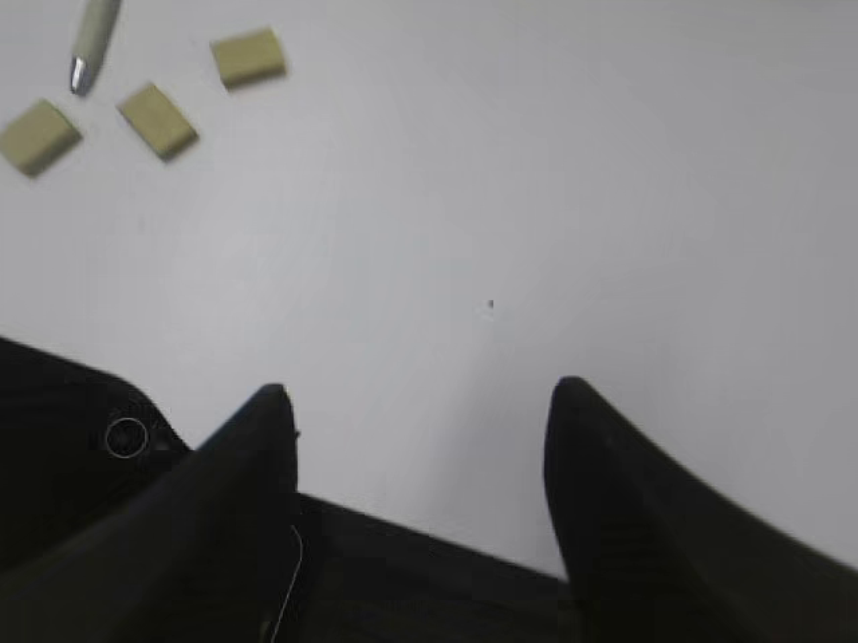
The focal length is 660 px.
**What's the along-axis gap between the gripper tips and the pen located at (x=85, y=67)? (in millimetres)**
234 millimetres

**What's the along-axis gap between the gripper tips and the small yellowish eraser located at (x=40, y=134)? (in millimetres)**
211 millimetres

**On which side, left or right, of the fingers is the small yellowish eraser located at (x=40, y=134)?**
left

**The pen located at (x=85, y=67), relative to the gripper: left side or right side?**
left

